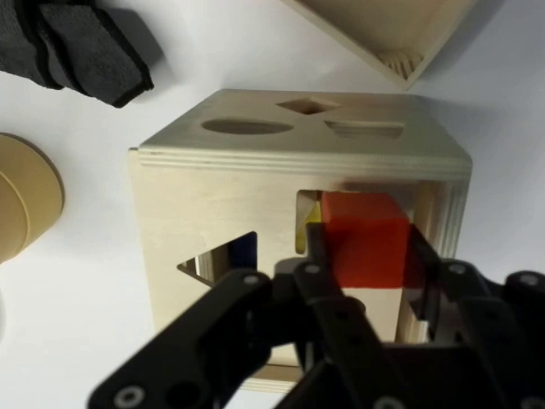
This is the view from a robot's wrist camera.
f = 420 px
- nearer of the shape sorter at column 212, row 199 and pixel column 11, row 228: The shape sorter at column 212, row 199
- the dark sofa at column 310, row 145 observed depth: Not found
